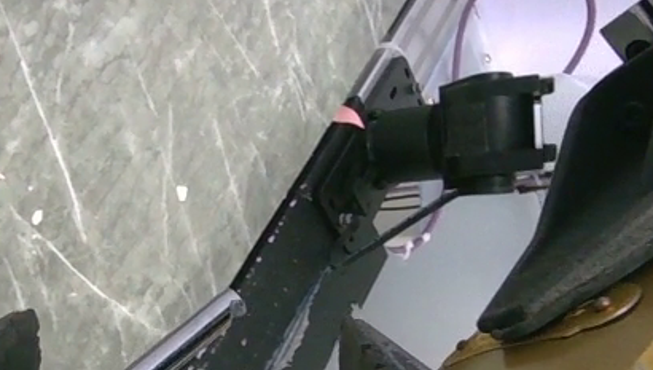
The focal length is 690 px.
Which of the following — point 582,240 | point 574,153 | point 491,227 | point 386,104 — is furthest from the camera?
point 491,227

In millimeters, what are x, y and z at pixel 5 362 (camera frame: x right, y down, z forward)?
(-58, 32, 115)

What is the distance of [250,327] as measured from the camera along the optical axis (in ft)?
1.543

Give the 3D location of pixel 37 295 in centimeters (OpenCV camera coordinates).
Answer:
(-15.0, 5.7, 33.5)

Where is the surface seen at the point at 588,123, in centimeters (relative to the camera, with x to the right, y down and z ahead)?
(5.7, -1.3, 16.6)

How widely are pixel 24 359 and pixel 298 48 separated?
44.2cm

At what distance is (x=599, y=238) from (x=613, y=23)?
73 millimetres

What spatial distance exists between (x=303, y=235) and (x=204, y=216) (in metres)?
0.104

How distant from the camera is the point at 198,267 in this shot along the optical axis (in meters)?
0.435

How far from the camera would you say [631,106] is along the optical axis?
0.167m

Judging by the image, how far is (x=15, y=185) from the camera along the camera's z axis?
0.331m

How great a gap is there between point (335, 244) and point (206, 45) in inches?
7.52

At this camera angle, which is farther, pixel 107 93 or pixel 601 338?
pixel 107 93

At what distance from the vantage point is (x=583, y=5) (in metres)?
0.781

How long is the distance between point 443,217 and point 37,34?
0.469 metres

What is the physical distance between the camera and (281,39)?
20.83 inches

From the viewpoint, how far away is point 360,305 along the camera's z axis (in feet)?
1.915

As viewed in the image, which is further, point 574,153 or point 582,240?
point 574,153

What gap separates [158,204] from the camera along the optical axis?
0.412 metres

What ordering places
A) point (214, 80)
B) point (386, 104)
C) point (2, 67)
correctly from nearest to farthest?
point (2, 67) < point (214, 80) < point (386, 104)

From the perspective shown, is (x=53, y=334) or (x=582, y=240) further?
(x=53, y=334)

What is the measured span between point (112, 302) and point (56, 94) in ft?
0.390

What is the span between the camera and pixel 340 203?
0.559 meters
